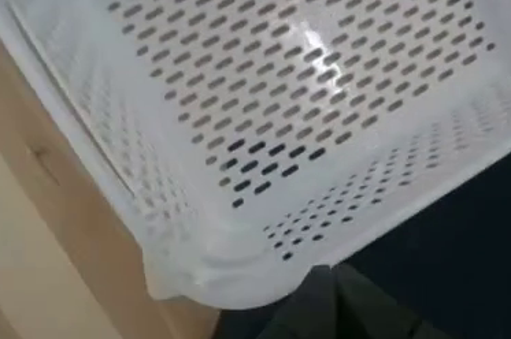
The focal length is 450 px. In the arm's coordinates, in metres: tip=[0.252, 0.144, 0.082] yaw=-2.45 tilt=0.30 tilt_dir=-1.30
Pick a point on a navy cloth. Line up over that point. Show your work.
Navy cloth: pixel (507, 230)
Where the gripper would land: (289, 230)
Error right in the image ~ 0.110 m
Error up in the image ~ -0.004 m
Image right, in the arm's axes = (cos(yaw), sin(yaw)) = (cos(-2.45), sin(-2.45)) = (-0.770, -0.638)
Image up, in the arm's axes = (-sin(yaw), cos(yaw)) = (0.638, -0.770)
Move = error right * image right + error up * image up = 0.110 * (-0.770, -0.638) + (-0.004) * (0.638, -0.770) = (-0.087, -0.067) m
Target = tip + move = (0.252, 0.144) + (-0.087, -0.067) = (0.165, 0.077) m
Length of the move = sqrt((-0.087)**2 + (-0.067)**2) = 0.110 m
Already lined up (within 0.02 m)? 0.110 >= 0.02, so no
